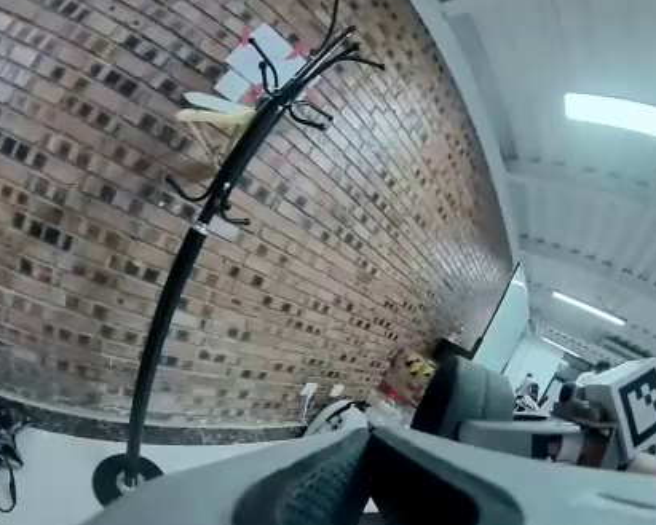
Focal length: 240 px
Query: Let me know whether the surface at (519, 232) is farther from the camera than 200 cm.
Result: Yes.
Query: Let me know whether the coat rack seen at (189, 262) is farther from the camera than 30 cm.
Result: Yes.
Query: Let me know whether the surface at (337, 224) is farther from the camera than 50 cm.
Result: Yes.
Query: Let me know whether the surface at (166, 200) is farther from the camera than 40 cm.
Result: Yes.
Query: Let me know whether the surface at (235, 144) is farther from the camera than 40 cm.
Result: Yes.
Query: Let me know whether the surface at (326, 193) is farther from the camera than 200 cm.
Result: No.
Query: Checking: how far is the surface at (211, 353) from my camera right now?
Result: Approx. 92.4 cm.
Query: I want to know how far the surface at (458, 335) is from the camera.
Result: Approx. 231.2 cm.
